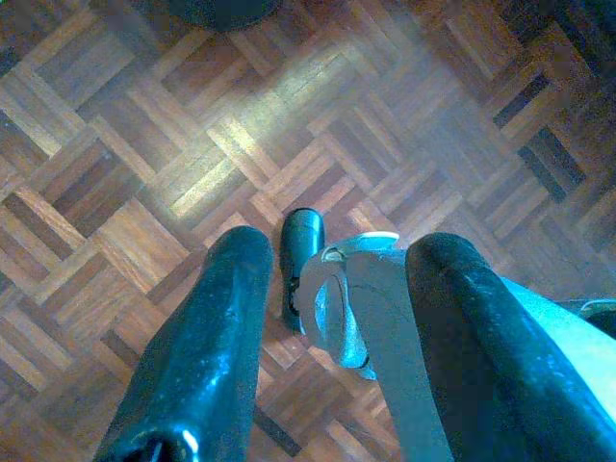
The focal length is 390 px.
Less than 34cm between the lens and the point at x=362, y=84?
no

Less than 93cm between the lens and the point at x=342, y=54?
yes

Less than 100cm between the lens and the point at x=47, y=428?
yes

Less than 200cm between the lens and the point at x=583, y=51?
yes

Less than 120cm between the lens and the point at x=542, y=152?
yes

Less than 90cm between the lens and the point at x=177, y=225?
yes

